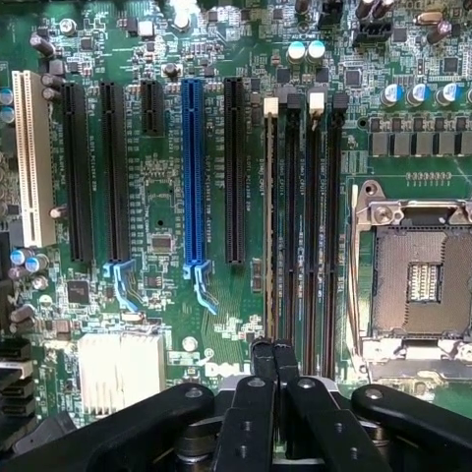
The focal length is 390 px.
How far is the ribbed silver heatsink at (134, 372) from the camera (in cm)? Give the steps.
Actual size ~ 4.5 cm
Edge pixels: (79, 374), (166, 371)
Size in the image = sqrt((166 - 79)**2 + (374 - 371)**2) = 87 px
Distance = focal length * actual size / size in the image = 390 * 4.5 / 87 = 20.2 cm
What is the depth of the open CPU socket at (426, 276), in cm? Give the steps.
Actual size ~ 8.1 cm
Edge pixels: (425, 359), (427, 199)
Size in the image = sqrt((427 - 425)**2 + (359 - 199)**2) = 160 px
Distance = focal length * actual size / size in the image = 390 * 8.1 / 160 = 19.7 cm
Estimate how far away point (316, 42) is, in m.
0.178
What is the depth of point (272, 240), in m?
0.197
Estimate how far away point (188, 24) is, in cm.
18.8
